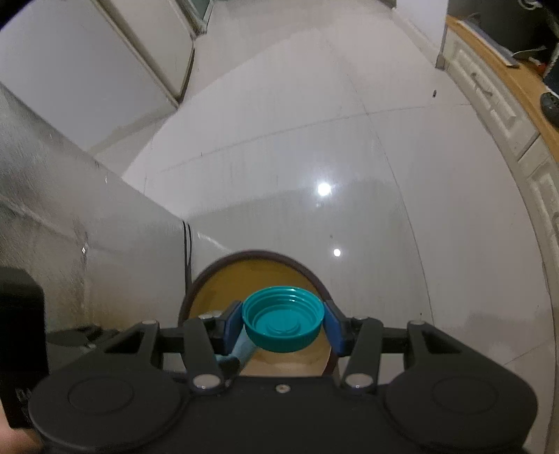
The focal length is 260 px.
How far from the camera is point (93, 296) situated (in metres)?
0.333

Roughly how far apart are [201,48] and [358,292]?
56.36 inches

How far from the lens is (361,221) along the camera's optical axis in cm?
62.8

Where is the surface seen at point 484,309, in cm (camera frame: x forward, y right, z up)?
(49.3, 49.2, -16.6)

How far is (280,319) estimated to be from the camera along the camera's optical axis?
0.136 meters

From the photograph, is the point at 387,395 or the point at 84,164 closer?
the point at 387,395

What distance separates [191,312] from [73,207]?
10.62 inches

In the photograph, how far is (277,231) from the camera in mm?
670

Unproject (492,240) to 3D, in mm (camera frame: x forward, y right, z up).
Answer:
(531, 546, 5)

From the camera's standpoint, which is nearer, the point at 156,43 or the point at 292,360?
the point at 292,360

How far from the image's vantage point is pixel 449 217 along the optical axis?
0.577 meters

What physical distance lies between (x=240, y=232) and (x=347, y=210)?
0.948ft

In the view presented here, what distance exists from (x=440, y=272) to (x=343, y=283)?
24.4cm

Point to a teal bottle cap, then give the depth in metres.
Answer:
[282, 319], 0.136 metres

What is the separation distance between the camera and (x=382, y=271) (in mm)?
584

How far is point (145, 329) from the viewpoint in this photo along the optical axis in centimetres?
8.2

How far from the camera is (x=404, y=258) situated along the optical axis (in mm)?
579

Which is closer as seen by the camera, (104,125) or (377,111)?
(377,111)
